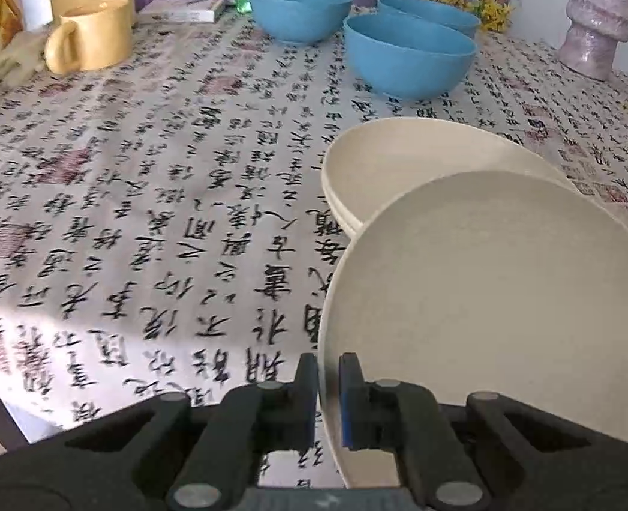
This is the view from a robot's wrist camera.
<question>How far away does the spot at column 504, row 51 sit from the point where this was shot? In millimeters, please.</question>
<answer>690 millimeters.</answer>
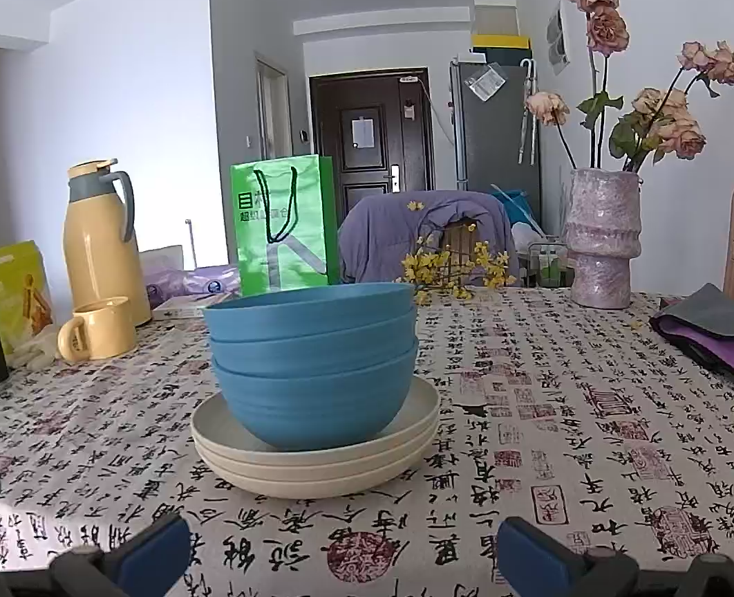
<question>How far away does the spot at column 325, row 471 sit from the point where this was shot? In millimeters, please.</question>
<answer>313 millimeters.</answer>
